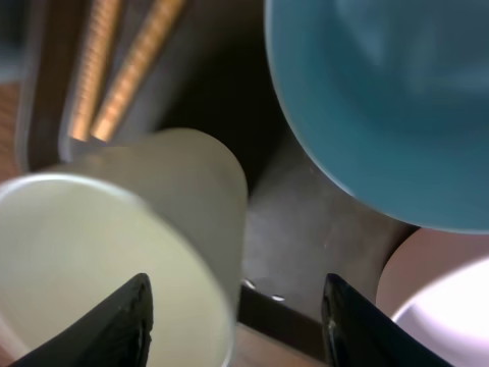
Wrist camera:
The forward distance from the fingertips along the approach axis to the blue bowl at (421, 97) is 0.059m.
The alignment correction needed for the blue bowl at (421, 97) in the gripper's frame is 0.073m to the right and 0.048m up.
